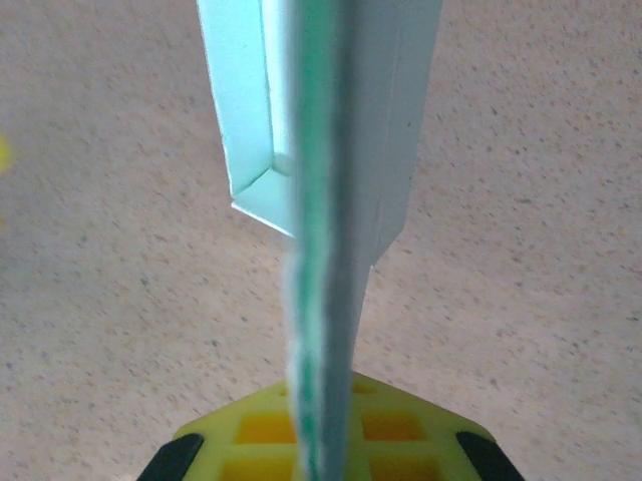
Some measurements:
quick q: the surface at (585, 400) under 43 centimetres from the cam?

yes

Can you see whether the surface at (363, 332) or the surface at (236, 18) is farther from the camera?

surface at (363, 332)

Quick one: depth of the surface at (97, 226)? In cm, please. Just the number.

30.7

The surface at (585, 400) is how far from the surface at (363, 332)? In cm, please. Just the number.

14.6

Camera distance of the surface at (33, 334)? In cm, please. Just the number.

29.0

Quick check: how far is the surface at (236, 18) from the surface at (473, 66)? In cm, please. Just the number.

20.7

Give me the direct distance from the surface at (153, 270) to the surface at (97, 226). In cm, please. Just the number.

6.2

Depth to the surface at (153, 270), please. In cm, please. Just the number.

29.4

